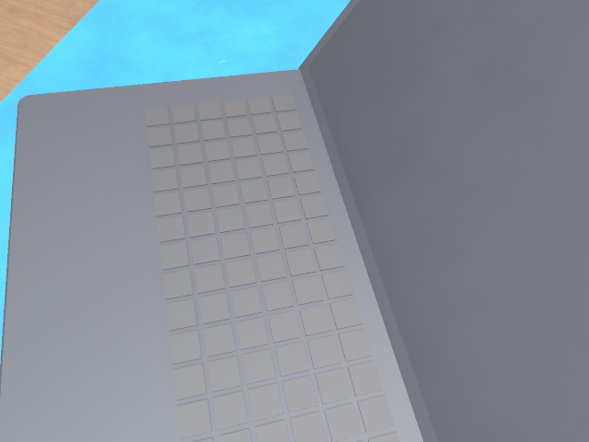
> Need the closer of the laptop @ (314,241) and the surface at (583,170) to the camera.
The surface at (583,170).
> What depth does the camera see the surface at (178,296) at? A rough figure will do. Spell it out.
Two hundred sixty-eight millimetres.
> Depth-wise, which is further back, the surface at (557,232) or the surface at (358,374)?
The surface at (358,374).
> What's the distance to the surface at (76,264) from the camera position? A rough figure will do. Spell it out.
Two hundred seventy-three millimetres.
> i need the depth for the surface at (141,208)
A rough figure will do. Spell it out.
Two hundred ninety-six millimetres.
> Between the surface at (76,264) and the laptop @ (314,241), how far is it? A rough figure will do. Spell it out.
One hundred forty-five millimetres.
